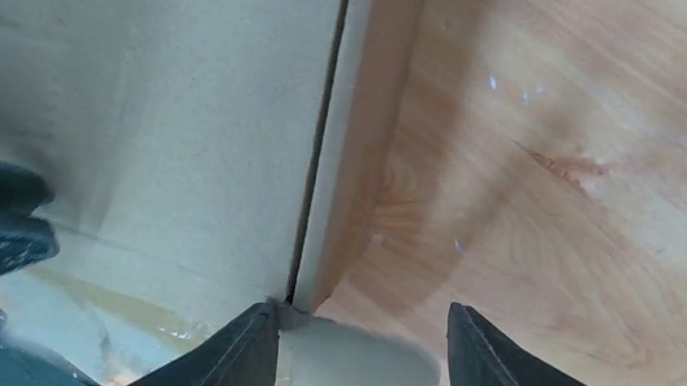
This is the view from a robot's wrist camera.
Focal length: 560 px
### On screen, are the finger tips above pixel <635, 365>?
yes

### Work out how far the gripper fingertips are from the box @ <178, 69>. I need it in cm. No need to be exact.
approx. 7 cm

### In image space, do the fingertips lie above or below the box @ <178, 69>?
below

